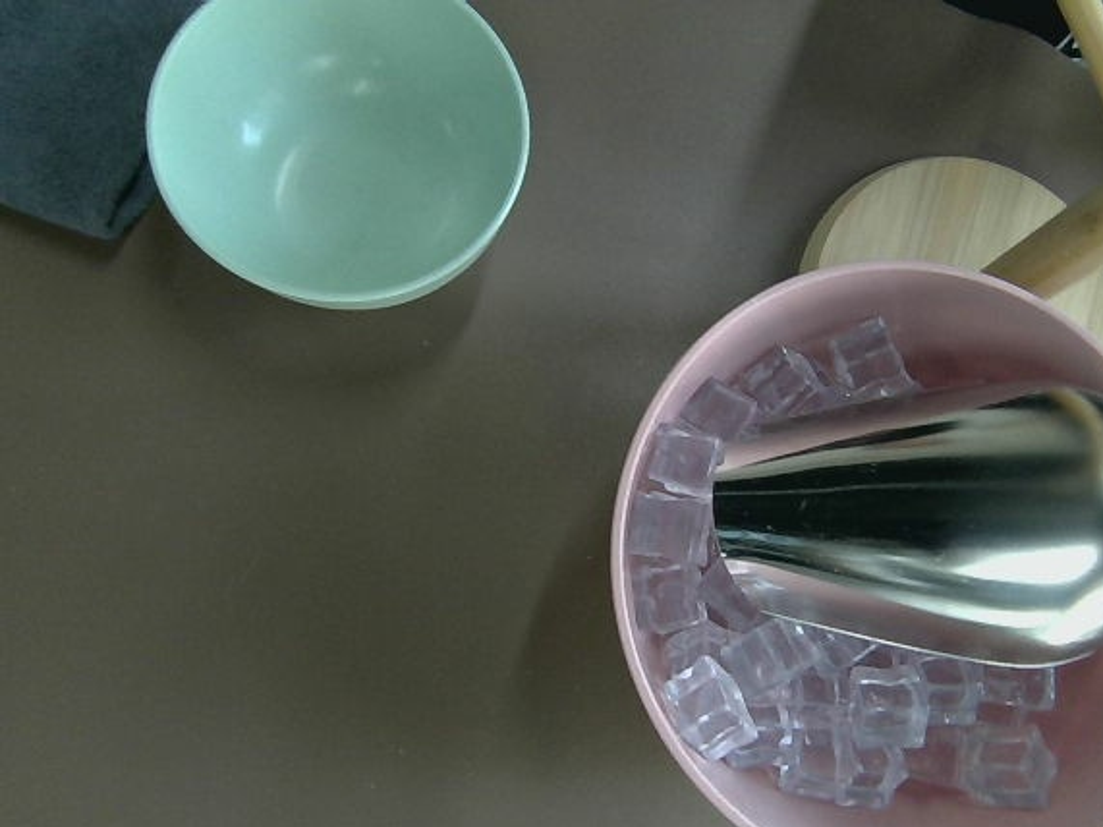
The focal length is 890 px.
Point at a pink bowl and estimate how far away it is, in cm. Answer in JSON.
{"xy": [962, 327], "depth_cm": 32.3}
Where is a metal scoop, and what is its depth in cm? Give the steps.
Location: (1011, 526)
Endpoints: (974, 391), (974, 657)
Size in pixels = 657 - 391 = 266 px
True size ~ 8.7 cm
Distance from the camera = focal length * true size / size in pixels = 890 * 8.7 / 266 = 29.1 cm
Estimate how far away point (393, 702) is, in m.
0.346
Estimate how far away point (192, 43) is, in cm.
32.4
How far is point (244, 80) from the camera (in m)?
0.346
